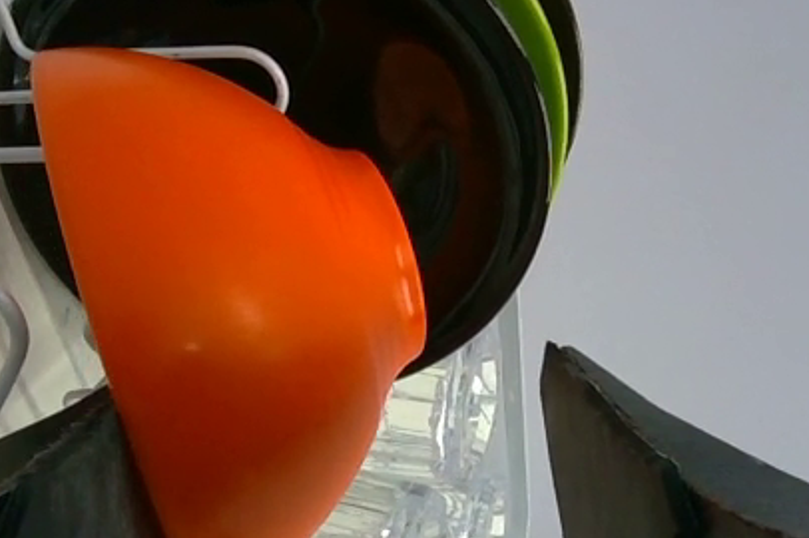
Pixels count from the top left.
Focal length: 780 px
(1) To keep a napkin apart from the orange bowl located at (244, 256), which side of the photo, left or right, should it be placed on?
Solution: right
(2) With the camera turning leftward, would whatever is at the centre of the current view leave the shot later or earlier than the orange bowl located at (244, 256)?
Solution: earlier
